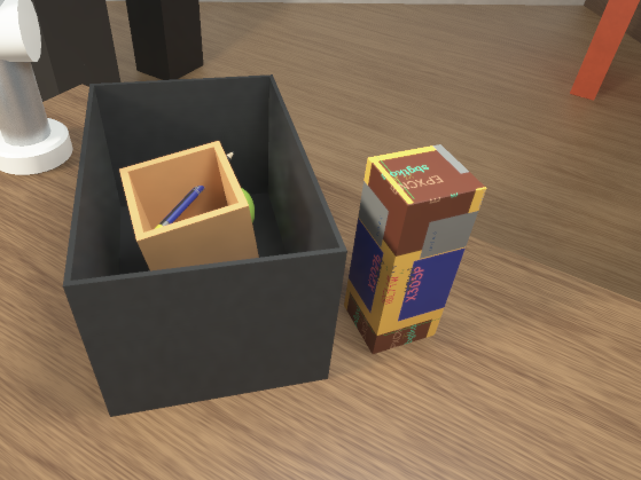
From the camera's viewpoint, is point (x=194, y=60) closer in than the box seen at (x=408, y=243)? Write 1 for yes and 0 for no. 0
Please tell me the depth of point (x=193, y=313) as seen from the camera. Approximately 15.8 inches.
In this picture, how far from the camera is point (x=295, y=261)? Approximately 15.4 inches.
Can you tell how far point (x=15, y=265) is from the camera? Approximately 23.2 inches.
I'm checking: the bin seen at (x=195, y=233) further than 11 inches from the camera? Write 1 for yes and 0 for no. 1
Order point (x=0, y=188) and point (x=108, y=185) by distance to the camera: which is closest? Point (x=108, y=185).
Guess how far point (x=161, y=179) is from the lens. Approximately 19.3 inches.
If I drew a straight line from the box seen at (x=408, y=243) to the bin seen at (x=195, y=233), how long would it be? Approximately 6.9 inches.
